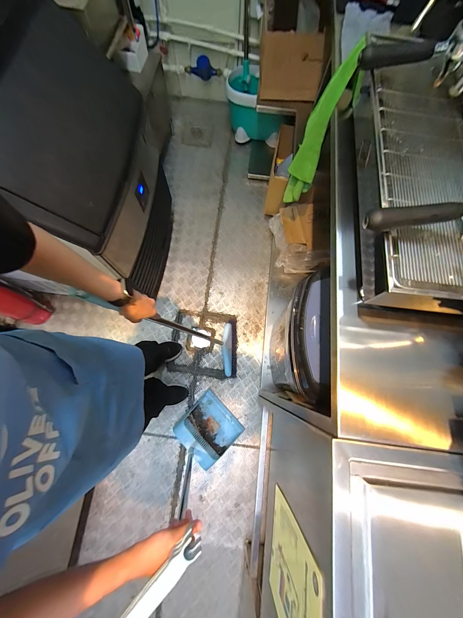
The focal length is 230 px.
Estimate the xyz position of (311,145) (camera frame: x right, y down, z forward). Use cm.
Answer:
(23.0, -47.0, 67.3)

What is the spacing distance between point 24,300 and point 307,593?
1.34 metres

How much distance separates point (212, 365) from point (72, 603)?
0.93 metres

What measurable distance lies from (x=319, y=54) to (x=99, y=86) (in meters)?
0.85

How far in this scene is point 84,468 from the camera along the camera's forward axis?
0.41 metres

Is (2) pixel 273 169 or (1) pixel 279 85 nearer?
(1) pixel 279 85

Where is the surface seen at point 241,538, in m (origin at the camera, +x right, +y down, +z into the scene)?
(0.042, 0.976, 0.994)

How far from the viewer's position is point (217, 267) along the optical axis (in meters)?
1.35

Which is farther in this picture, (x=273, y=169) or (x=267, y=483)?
(x=273, y=169)

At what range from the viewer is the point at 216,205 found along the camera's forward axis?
4.768 feet

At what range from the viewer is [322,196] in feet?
3.82

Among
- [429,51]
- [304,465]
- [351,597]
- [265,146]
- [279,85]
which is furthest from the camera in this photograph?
[265,146]

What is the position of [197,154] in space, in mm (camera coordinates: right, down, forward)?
(-229, -1053, 1589)

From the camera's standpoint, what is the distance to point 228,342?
1.05 meters

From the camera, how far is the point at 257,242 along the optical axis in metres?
1.40

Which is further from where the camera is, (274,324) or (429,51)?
(274,324)

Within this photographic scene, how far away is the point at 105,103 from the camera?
66.8cm

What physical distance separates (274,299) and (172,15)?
155.9 centimetres

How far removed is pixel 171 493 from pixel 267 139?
6.649ft

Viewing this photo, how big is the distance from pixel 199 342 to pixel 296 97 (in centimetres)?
127.0

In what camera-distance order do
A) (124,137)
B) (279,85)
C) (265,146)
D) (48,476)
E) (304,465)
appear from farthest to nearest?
(265,146) > (279,85) > (304,465) > (124,137) > (48,476)

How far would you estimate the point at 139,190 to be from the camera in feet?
2.83

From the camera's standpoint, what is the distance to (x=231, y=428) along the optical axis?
3.630 ft
